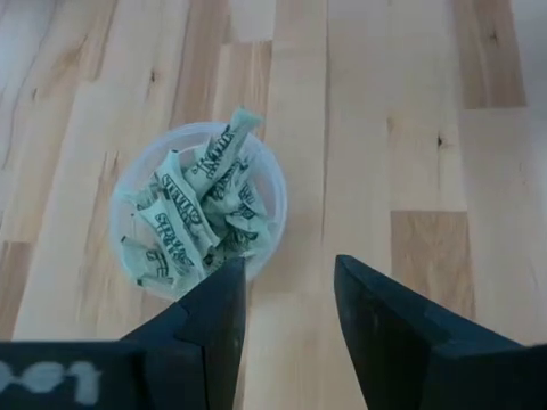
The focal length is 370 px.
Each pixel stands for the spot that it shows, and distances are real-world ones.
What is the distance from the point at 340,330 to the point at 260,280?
0.192ft

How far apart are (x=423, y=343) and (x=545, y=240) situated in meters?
0.213

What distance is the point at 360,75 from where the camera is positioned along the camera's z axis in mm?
281

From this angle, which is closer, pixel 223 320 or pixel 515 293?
pixel 223 320

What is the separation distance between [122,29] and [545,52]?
0.344 meters

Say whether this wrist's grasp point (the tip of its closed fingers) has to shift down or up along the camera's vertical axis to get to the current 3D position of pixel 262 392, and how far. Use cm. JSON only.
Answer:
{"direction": "down", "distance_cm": 9.3}

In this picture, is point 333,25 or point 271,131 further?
point 333,25

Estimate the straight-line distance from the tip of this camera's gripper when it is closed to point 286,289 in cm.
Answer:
13.3

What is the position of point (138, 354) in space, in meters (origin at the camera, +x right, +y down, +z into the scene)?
(-0.013, 0.014, 0.035)

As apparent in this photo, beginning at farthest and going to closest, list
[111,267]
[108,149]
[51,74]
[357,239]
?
[51,74] > [108,149] > [111,267] > [357,239]

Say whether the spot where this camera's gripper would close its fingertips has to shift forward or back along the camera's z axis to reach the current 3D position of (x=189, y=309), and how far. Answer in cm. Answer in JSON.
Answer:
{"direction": "back", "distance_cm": 3.9}

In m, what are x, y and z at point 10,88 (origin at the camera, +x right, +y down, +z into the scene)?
(-0.249, -0.111, 0.338)

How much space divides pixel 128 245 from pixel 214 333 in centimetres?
14.9

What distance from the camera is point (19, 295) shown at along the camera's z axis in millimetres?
266

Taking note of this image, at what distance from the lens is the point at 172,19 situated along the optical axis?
33.2cm

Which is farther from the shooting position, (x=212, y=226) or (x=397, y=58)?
(x=397, y=58)

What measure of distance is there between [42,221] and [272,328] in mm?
201

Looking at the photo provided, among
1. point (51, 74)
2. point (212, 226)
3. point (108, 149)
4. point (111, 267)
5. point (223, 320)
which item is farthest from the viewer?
point (51, 74)

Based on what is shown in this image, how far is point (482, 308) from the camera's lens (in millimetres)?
217

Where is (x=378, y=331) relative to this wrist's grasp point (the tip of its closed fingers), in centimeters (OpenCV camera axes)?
(1.6, 0.6, -3.2)

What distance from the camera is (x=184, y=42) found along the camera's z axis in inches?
12.63

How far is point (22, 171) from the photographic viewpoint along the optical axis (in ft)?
0.996

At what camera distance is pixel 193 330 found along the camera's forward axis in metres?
0.062

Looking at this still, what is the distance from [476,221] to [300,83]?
6.23 inches

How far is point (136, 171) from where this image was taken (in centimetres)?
22.4

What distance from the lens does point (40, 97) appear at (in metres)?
0.328

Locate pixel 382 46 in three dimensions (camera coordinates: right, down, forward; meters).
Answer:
(0.083, -0.122, 0.287)
